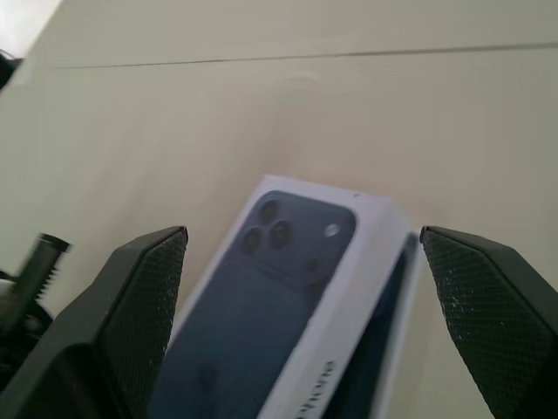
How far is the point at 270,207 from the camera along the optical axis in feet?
0.63

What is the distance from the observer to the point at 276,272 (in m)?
0.17

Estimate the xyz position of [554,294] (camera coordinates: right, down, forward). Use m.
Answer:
(0.052, 0.016, 0.063)

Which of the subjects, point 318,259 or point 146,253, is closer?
point 146,253

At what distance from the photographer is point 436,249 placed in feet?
0.31

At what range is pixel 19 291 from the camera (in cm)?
19.2

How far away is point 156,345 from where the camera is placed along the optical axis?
0.243ft

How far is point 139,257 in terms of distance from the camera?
73 millimetres

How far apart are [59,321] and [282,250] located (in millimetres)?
121

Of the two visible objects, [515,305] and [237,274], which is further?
[237,274]

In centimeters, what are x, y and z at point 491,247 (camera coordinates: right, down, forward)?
(4.8, 0.9, 7.6)

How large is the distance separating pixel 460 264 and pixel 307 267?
0.08 meters

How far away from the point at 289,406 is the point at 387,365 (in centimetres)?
4.4

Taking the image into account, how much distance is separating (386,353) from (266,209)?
0.09 m

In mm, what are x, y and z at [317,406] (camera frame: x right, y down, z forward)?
(17, 77, 133)

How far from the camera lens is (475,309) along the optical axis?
0.08 meters

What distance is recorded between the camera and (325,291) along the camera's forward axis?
0.15m

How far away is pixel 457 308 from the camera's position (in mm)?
83

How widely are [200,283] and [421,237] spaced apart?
5.13 inches

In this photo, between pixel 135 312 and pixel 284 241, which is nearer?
pixel 135 312

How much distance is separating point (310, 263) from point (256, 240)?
0.04 metres
